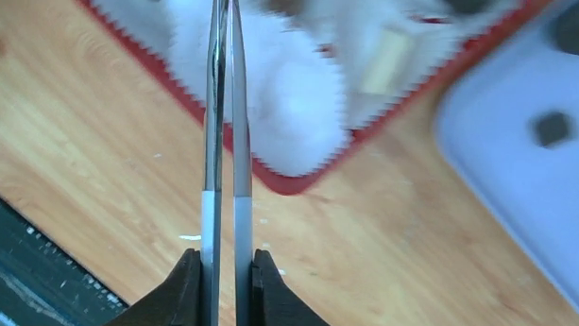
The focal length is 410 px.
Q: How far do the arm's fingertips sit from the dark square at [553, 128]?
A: 0.218 m
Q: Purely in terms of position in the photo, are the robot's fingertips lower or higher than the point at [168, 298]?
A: higher
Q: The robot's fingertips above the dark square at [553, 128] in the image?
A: no
